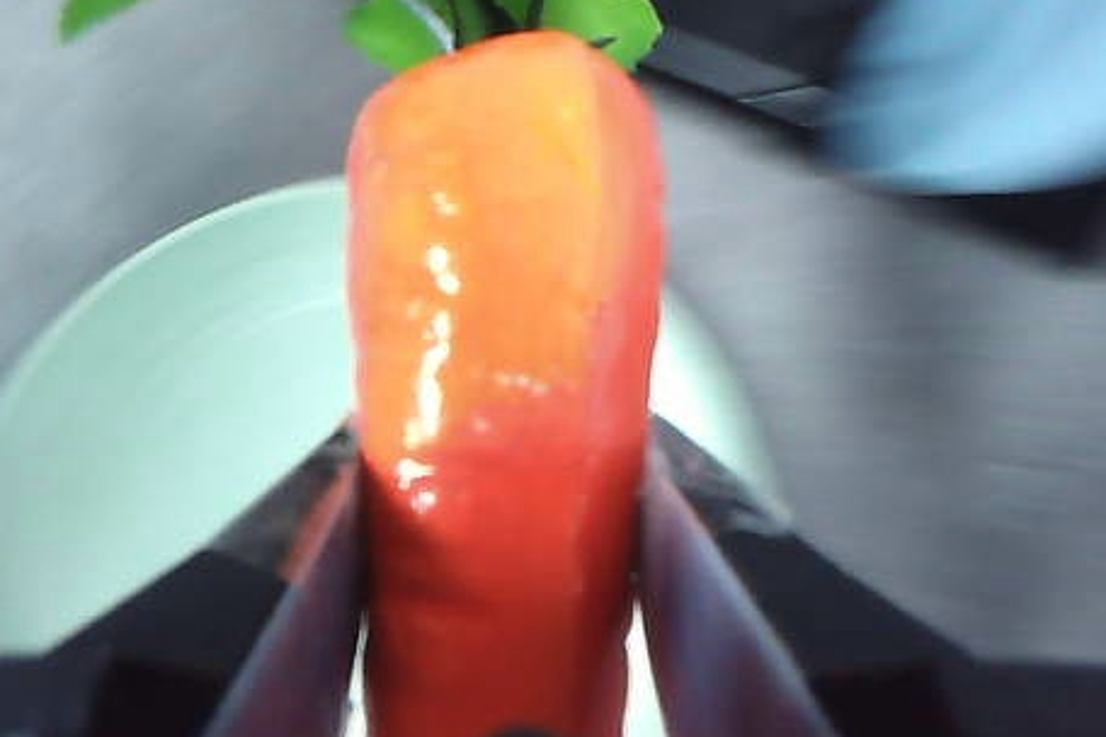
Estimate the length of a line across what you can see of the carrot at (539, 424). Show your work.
Actual size: about 3.0 cm
Endpoints: (360, 428), (646, 423)
Size in the image = sqrt((646 - 360)^2 + (428 - 423)^2) = 286 px
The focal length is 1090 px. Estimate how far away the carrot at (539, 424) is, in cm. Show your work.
Distance = focal length * actual size / size in the image = 1090 * 3.0 / 286 = 11.4 cm
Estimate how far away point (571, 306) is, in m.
0.108
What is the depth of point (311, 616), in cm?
9.9
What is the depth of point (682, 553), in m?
0.105
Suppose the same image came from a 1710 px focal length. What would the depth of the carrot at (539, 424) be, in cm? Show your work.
Distance = focal length * actual size / size in the image = 1710 * 3.0 / 286 = 17.9 cm
